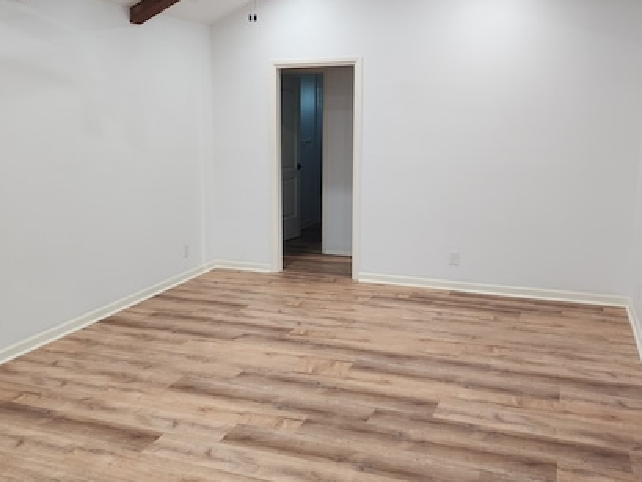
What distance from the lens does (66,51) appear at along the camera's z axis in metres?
4.35

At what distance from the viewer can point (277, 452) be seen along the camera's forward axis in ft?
9.81

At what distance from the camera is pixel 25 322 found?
166 inches

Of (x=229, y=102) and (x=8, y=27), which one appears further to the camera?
(x=229, y=102)

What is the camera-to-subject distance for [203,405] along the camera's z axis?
11.4 feet

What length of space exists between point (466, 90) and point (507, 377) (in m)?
2.64

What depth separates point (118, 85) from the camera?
16.2 ft

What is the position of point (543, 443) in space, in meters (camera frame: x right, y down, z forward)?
(1.06, 0.96, 3.11)

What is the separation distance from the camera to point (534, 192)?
17.8 feet

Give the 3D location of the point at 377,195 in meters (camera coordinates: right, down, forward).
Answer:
(0.52, -0.43, 5.88)

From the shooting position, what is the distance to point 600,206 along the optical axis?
5276 mm

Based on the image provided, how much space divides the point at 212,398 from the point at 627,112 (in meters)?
3.90

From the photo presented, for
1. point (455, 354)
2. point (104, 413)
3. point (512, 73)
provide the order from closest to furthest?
point (104, 413)
point (455, 354)
point (512, 73)

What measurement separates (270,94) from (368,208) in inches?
57.9

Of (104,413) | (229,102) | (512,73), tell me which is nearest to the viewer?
(104,413)

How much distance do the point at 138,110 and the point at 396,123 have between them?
7.49 feet

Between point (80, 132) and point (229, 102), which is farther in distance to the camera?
point (229, 102)

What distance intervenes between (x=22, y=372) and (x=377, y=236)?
129 inches

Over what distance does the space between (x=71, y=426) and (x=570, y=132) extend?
4313mm

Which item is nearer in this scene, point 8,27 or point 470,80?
point 8,27

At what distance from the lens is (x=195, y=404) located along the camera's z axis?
11.4 feet

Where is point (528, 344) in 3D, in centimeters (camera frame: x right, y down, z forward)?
(142, 71, 445)

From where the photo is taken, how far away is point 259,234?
6.42 metres
